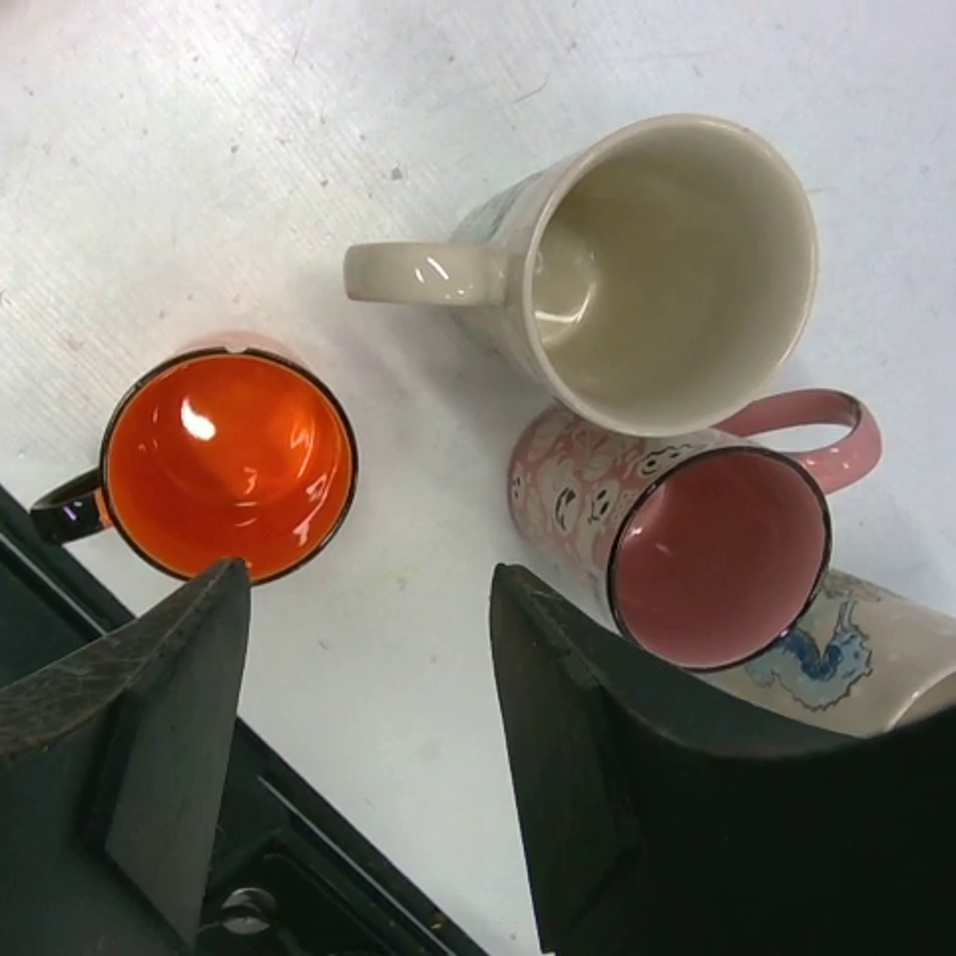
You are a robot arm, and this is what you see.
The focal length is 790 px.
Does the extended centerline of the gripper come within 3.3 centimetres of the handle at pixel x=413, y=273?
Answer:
yes
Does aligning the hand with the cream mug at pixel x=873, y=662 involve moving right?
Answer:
yes
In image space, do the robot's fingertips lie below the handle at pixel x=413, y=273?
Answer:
yes
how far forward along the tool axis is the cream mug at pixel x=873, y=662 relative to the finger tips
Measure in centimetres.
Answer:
5.7 centimetres
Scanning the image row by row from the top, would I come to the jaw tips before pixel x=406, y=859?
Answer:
yes
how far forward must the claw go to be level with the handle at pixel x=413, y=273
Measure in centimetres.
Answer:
11.2 centimetres
